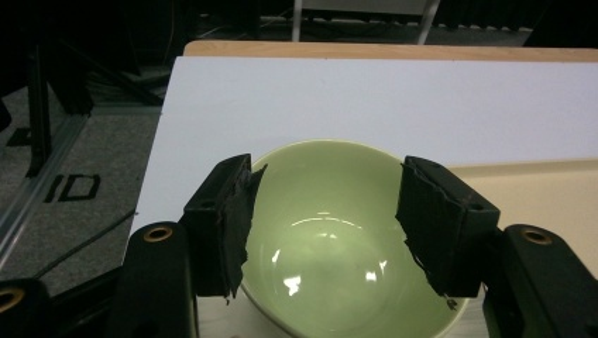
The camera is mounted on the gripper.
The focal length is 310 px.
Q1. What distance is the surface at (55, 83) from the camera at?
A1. Looks like 44.3 inches.

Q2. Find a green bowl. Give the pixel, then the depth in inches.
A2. (332, 240), 8.7 inches

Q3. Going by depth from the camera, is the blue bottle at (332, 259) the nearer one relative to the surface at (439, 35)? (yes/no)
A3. I can't find the blue bottle in this picture.

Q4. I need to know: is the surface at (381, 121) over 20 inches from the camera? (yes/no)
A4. no

